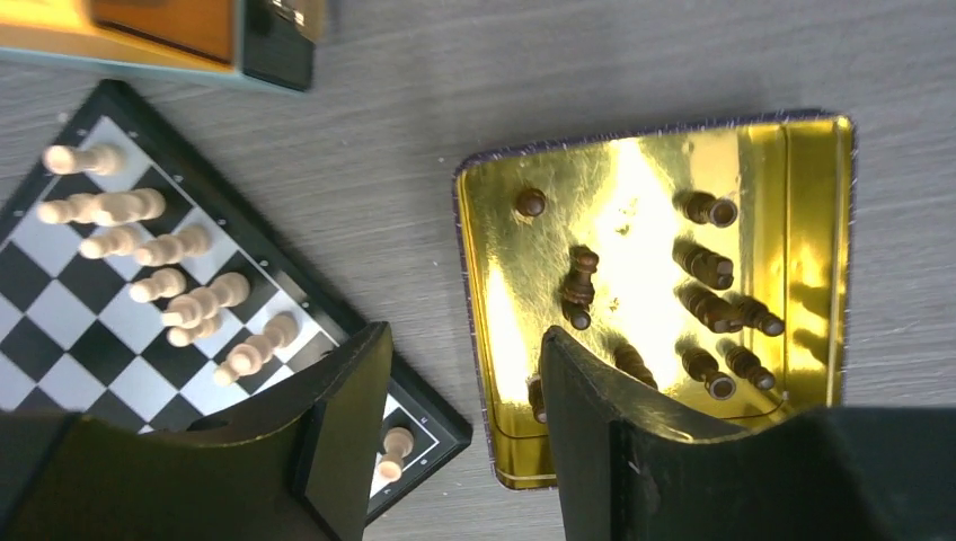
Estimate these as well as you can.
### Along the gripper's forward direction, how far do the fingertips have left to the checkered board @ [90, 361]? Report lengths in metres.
Approx. 0.065 metres.

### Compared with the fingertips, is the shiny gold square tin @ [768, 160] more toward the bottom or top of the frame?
Top.

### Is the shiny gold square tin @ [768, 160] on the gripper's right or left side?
Right.

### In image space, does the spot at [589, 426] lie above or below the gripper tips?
Below.

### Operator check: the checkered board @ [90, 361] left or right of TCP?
Left.

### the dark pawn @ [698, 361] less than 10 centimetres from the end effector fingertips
No.

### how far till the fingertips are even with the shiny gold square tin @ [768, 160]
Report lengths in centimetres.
Approx. 12.4 centimetres.

